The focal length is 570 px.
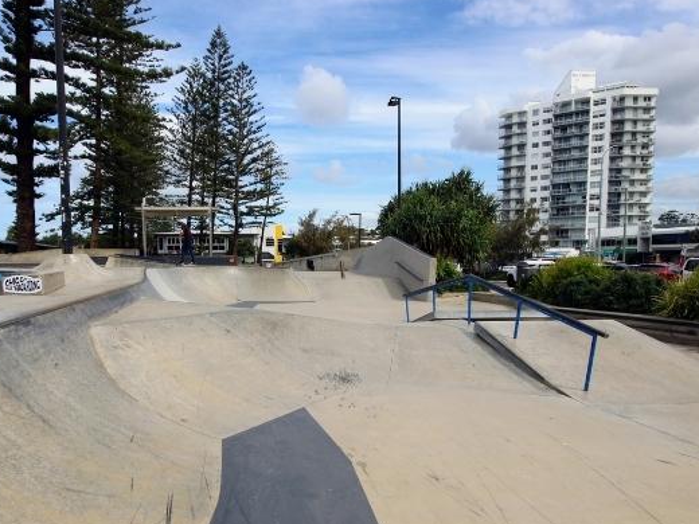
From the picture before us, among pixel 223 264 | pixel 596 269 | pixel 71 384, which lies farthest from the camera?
pixel 223 264

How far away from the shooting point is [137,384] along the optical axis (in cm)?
519

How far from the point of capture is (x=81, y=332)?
558 centimetres

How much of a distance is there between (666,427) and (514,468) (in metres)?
2.25

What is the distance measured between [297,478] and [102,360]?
8.53 ft

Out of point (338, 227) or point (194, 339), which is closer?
point (194, 339)

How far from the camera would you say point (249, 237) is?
64.0 m

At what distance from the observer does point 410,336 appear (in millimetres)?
8525

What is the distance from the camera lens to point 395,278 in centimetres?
2155

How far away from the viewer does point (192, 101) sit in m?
42.0

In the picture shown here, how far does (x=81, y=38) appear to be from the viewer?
3181 centimetres

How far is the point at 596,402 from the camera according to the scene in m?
6.58

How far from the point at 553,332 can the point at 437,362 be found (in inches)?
80.7

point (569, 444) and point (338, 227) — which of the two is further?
point (338, 227)

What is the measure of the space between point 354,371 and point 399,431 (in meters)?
2.36

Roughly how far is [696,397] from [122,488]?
6.52 meters

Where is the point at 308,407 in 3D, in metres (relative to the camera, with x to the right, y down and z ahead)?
(-0.43, 1.48, 5.70)

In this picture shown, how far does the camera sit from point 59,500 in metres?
2.84

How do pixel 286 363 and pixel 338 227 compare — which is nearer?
pixel 286 363

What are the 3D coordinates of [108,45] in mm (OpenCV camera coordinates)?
(-14986, -13461, 34184)

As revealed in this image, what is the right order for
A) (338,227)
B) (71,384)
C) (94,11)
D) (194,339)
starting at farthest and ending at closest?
1. (338,227)
2. (94,11)
3. (194,339)
4. (71,384)

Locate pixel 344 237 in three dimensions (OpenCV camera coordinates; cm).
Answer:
(-62, -207, 4966)

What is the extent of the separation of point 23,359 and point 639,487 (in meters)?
4.54
